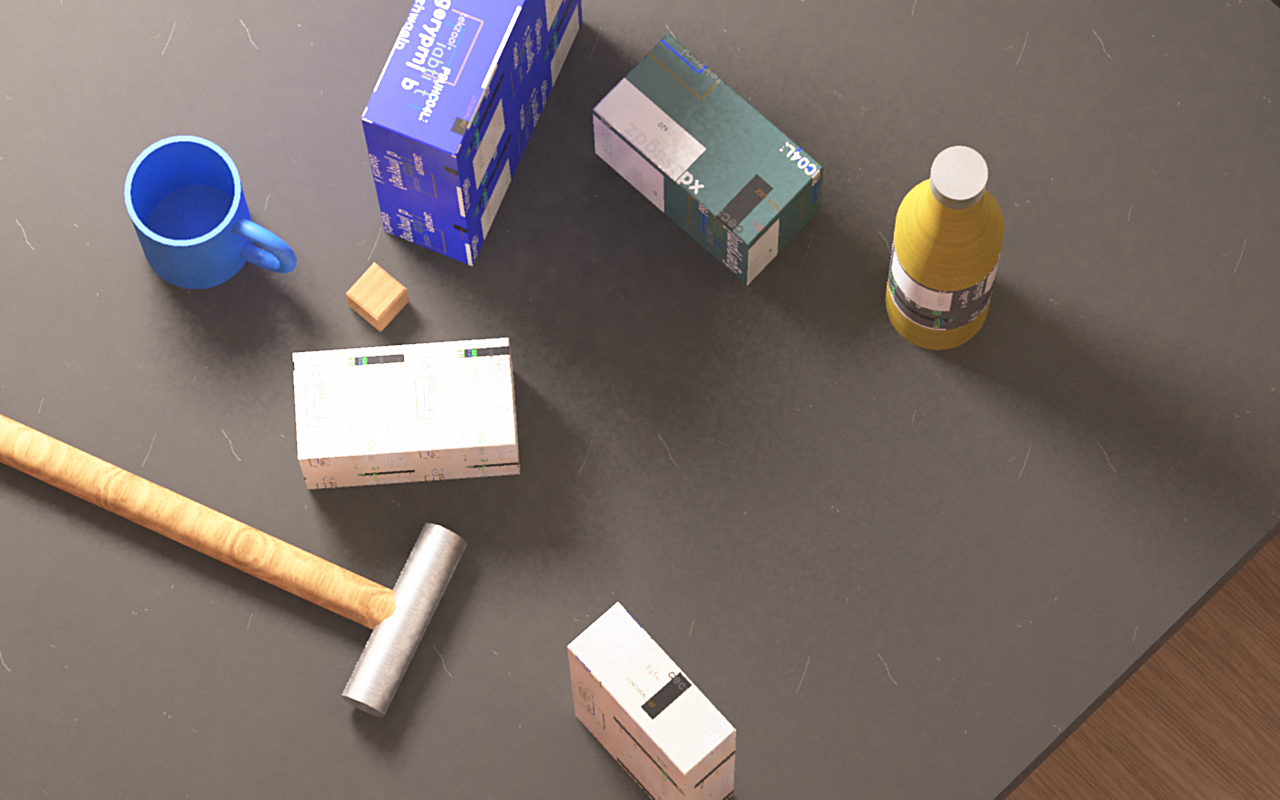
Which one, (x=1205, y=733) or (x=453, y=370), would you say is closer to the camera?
(x=453, y=370)

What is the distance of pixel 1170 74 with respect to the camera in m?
2.71

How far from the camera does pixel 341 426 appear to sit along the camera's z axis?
2.58 m

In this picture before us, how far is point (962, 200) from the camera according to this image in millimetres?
2445

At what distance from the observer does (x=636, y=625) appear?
243.8 centimetres

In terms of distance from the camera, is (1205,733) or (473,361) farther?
(1205,733)

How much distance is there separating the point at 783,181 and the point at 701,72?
0.08 metres

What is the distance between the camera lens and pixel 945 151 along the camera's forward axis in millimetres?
2450

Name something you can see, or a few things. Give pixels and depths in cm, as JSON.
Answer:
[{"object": "box", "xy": [707, 158], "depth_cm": 261.2}, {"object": "hammer", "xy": [263, 556], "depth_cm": 260.6}]

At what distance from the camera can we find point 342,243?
268.3cm

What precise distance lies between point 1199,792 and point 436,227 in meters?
1.11

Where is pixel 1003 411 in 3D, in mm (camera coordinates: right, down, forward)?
(209, 7, 2650)

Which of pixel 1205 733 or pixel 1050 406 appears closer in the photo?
pixel 1050 406

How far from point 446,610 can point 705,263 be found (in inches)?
10.02

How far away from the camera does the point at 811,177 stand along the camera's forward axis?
2.61 m

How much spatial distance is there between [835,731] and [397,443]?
29.6 centimetres

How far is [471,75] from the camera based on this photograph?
2.50m

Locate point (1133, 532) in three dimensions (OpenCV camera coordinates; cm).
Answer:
(28.2, 7.6, 263.0)
